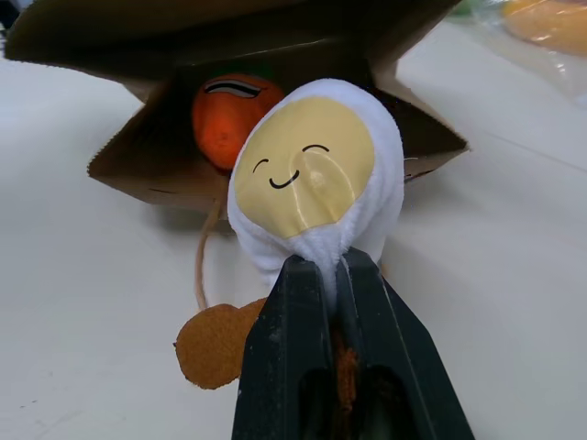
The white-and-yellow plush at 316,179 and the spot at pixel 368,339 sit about 2 inches from each other.
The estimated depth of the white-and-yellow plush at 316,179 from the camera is 4 inches.
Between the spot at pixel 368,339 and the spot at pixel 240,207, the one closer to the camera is the spot at pixel 368,339.
